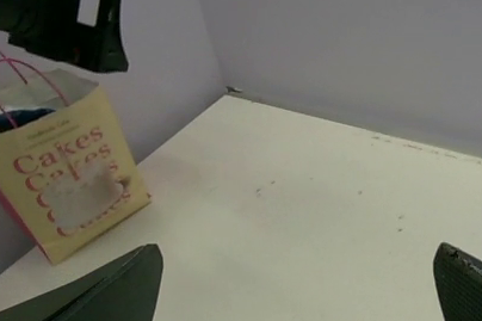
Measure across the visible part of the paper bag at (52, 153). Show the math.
True span ≈ 28.2 cm
Edges: (8, 87), (103, 230)
Span in the image = √((103 - 8)² + (230 - 87)²) = 172 px
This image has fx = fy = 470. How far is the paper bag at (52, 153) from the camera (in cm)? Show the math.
Distance = focal length × true span / span in the image = 470 × 28.2 / 172 = 77.1 cm
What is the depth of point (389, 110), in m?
0.912
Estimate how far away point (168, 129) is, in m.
1.076
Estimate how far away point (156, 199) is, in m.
0.881
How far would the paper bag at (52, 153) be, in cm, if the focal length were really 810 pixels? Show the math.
Distance = focal length × true span / span in the image = 810 × 28.2 / 172 = 132.8 cm
